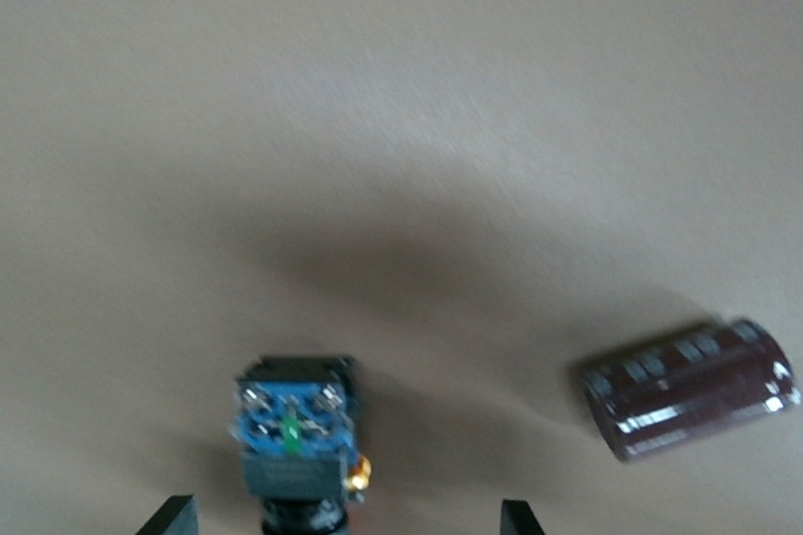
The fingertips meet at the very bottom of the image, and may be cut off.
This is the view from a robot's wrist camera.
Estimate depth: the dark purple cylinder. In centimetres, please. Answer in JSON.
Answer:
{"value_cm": 15.1}
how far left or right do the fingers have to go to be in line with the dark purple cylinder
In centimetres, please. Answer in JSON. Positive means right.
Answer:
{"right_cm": 10.7}
